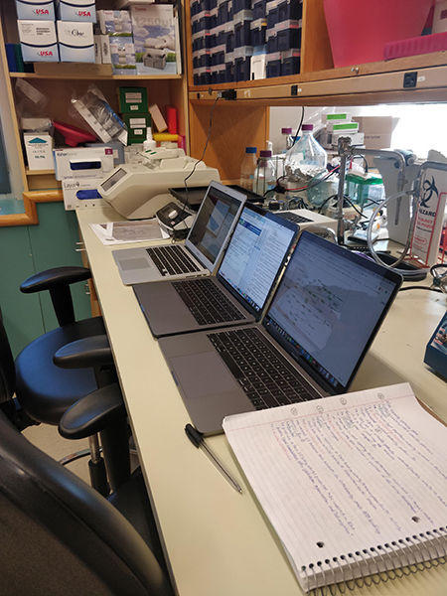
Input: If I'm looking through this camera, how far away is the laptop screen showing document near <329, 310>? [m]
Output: Around 0.921 m.
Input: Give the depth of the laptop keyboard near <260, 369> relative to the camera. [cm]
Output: Around 95.1 cm.
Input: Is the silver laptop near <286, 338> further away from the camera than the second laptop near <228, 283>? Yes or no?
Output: No.
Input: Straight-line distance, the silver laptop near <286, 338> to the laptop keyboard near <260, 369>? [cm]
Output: Around 7.5 cm.
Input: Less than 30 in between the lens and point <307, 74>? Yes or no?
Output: No.
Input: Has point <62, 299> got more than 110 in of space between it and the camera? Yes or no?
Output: No.
